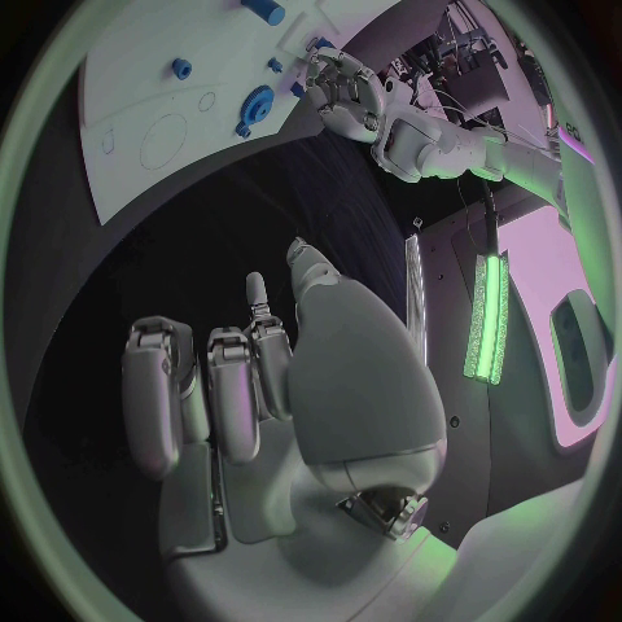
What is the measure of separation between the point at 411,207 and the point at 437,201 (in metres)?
0.472

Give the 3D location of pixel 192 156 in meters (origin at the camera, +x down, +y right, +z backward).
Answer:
(-0.187, -0.172, -0.191)

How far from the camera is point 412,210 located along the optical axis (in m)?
2.546

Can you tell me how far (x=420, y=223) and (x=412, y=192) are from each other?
49.4 centimetres

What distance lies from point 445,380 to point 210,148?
1.879m

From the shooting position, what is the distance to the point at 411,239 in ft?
9.045

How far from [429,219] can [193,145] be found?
3.446 metres

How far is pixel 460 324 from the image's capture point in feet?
4.449

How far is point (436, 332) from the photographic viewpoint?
5.081 ft

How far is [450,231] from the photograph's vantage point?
205.5 centimetres

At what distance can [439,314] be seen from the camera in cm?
161.2

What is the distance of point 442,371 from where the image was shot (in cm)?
129.4

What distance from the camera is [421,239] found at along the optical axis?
2524mm

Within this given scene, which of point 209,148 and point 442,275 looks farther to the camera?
point 442,275

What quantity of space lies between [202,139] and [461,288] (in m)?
2.337

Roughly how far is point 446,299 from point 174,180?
231.0 centimetres

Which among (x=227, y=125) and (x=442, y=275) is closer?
(x=227, y=125)

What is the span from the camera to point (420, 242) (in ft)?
8.211

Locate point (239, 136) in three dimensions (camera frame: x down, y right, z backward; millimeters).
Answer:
(-260, -125, -251)

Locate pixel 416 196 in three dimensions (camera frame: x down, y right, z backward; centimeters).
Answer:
(-154.3, 185.7, -236.2)
